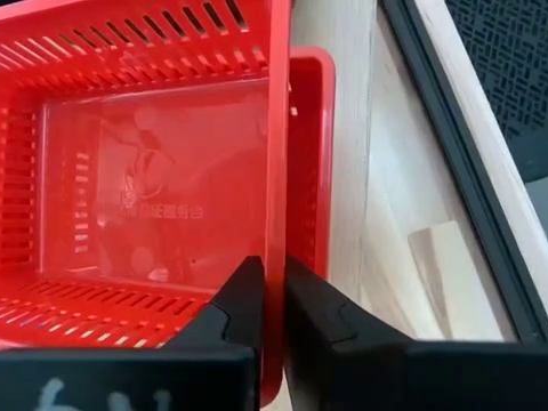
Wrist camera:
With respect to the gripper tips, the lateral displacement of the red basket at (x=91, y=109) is 8.6cm to the left.
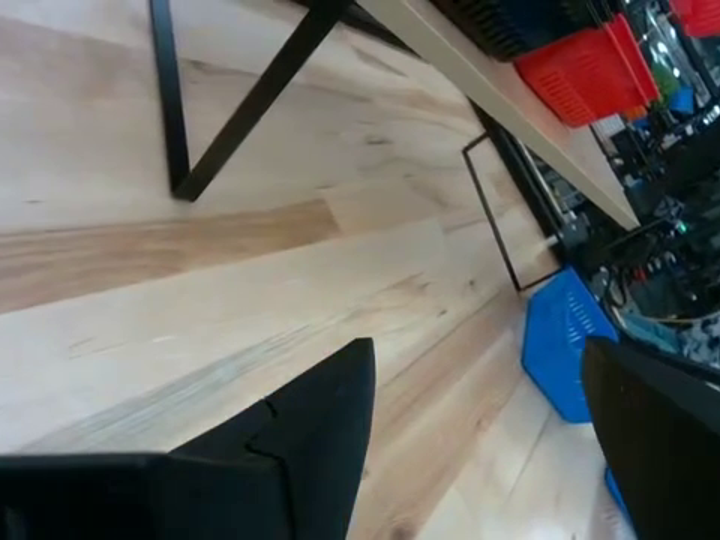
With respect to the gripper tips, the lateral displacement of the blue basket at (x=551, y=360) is 10.3cm to the right.
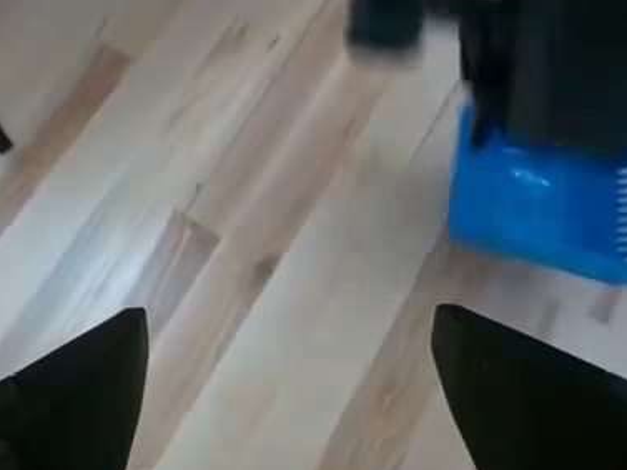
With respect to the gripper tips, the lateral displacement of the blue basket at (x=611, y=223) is 26.4cm to the right.
